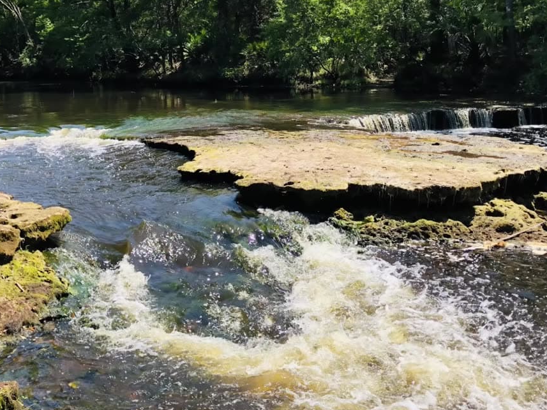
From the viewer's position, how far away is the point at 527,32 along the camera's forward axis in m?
31.3

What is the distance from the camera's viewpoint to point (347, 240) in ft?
30.8

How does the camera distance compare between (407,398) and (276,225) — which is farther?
(276,225)

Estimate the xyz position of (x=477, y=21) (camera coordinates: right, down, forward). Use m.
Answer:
(11.07, -9.99, 31.78)

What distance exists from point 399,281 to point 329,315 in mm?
1431

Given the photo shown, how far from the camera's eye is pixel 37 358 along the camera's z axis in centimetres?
578

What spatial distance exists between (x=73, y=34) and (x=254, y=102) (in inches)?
949

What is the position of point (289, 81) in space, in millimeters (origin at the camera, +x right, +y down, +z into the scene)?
(973, -7555, 35815)

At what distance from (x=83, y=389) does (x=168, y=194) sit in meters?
6.28

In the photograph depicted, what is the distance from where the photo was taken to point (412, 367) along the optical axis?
5.67 m

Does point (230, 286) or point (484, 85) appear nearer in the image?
point (230, 286)

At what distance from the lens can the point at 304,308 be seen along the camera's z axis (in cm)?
714

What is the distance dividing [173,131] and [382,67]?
891 inches

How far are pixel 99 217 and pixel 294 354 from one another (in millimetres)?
5254

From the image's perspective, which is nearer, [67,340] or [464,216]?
[67,340]

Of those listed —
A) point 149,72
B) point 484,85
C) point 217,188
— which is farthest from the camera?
point 149,72

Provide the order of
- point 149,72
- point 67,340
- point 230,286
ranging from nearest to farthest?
point 67,340 < point 230,286 < point 149,72

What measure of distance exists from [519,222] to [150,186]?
6970 millimetres

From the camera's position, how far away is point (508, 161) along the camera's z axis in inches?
466

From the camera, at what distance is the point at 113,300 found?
23.7 ft

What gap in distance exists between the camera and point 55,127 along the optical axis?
66.7 feet

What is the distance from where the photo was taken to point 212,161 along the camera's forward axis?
12609 millimetres

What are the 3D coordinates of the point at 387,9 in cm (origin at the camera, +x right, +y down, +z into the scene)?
(637, -1096, 3284)
